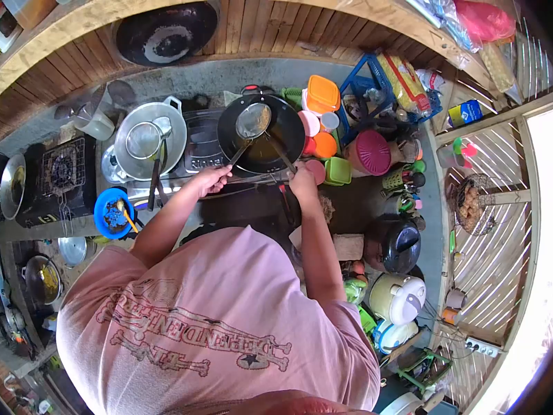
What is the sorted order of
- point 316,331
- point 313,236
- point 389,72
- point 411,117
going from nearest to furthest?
point 316,331, point 313,236, point 389,72, point 411,117

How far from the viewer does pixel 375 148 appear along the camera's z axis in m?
0.884

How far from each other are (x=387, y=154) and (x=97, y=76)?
4.370 feet

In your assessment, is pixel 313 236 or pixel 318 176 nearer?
pixel 313 236

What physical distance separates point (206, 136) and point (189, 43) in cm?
52.7

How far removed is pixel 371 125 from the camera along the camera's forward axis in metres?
0.989

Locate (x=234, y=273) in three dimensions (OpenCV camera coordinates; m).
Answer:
(-0.063, 0.102, 0.310)

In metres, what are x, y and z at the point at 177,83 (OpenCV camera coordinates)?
(-0.413, -0.533, 0.724)

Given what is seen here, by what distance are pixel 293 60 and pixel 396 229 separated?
2.801ft

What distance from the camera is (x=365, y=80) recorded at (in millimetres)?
868

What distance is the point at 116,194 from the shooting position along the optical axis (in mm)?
754

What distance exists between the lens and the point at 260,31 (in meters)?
0.541

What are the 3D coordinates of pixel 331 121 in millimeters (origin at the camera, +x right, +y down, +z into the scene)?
(261, -389, 900)

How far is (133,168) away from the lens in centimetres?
66.6

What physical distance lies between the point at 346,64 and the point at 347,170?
0.503 metres

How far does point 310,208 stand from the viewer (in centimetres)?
56.8

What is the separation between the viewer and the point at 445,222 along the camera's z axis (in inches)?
32.57

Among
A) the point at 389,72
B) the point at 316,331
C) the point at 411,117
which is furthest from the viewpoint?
the point at 411,117

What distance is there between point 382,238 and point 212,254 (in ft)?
2.597

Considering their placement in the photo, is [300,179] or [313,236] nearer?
[313,236]

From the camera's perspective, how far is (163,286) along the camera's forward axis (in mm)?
228

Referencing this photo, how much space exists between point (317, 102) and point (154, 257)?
871 mm

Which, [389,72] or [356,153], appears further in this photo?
[356,153]
